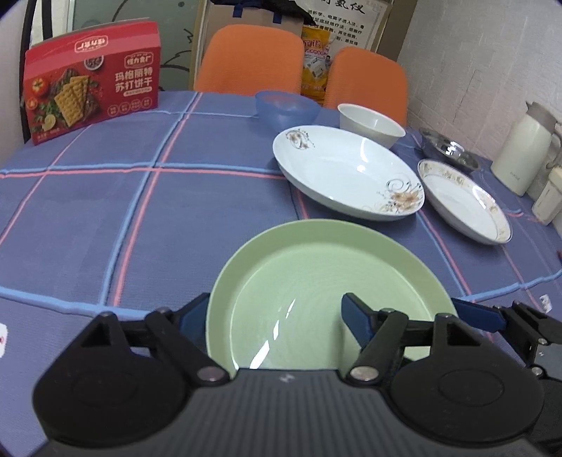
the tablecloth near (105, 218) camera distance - 18.5 centimetres
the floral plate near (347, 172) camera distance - 31.4 centimetres
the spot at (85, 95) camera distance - 25.3 centimetres
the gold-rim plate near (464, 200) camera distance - 34.8 centimetres
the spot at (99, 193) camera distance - 20.3 centimetres
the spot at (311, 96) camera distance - 116.3 centimetres
